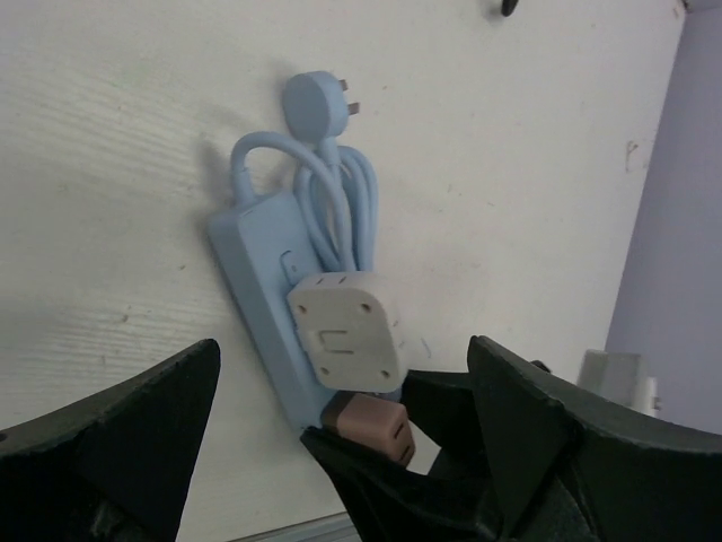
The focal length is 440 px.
The along-axis distance from the fingertips to the white adapter works out to 1.8in.
For the fingers to line up with the brown USB plug, the hand should shift 0.5in to the right.
Projected onto the approach axis, the distance from the fingertips to the brown USB plug comes to 0.7in.
